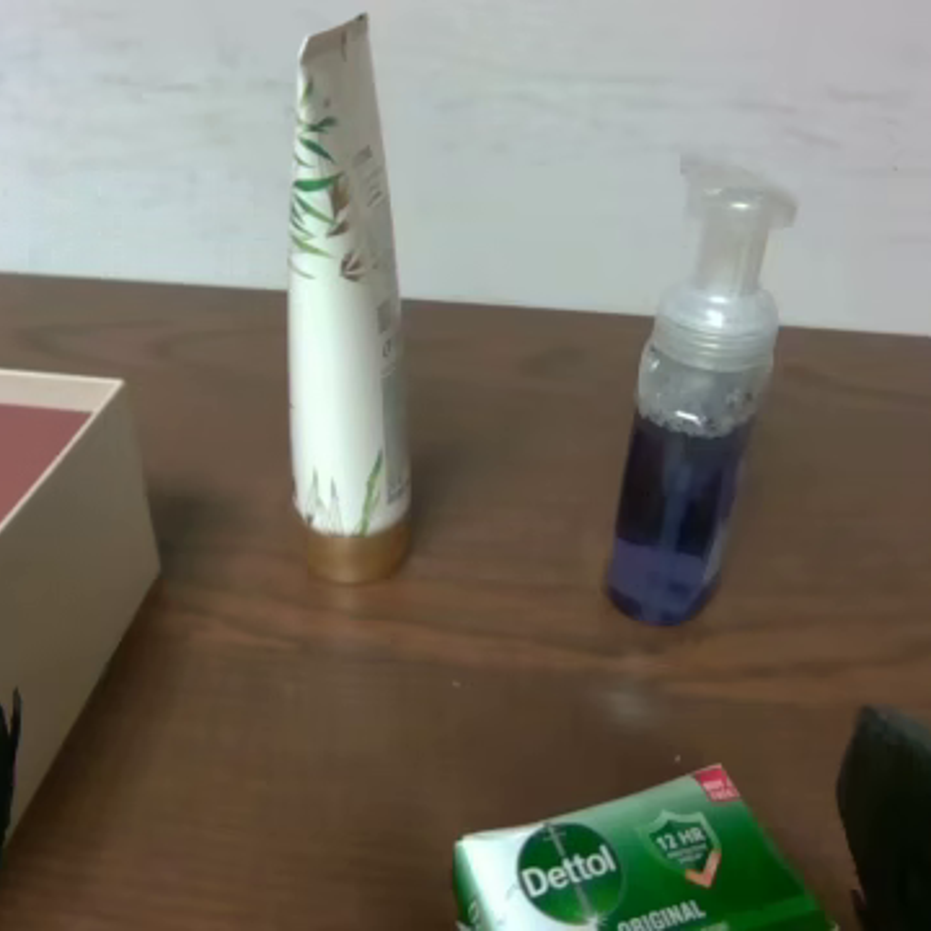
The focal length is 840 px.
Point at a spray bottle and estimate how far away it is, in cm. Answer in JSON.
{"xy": [704, 363], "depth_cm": 28.8}
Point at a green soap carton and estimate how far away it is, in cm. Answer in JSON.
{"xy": [658, 862], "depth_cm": 19.7}
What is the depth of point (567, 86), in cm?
51.9
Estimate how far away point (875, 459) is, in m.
0.443
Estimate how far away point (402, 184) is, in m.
0.567
